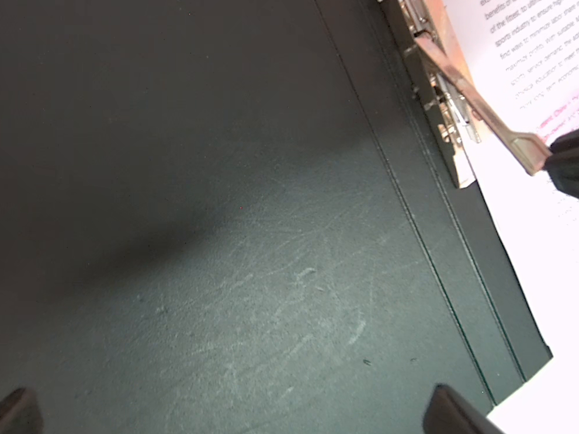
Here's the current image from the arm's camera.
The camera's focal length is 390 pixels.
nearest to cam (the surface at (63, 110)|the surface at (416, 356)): the surface at (63, 110)
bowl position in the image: bowl not found
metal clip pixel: (434, 71)
